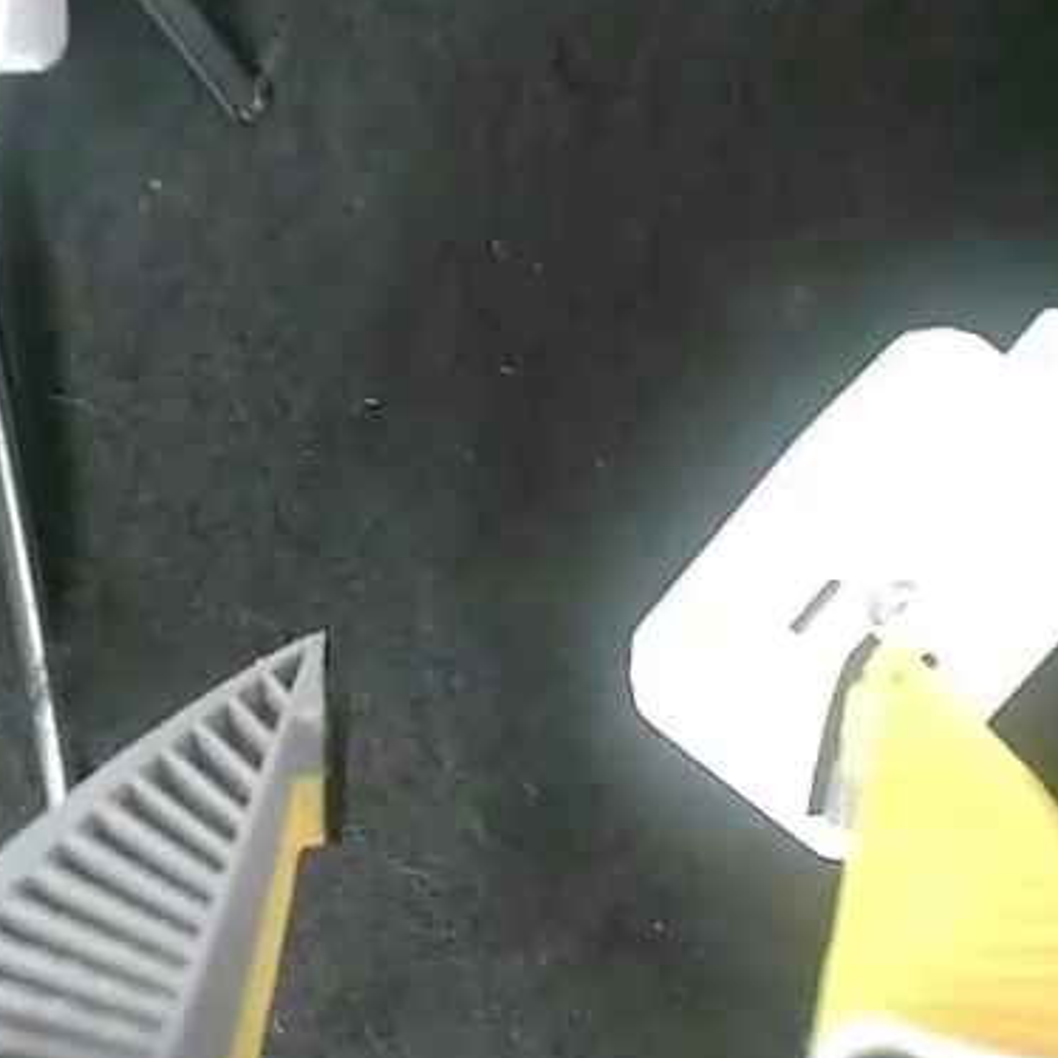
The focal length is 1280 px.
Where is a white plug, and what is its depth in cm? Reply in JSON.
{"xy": [957, 510], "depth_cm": 12.5}
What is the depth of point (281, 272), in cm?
14.2
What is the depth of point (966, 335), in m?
0.133
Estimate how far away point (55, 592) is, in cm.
15.2
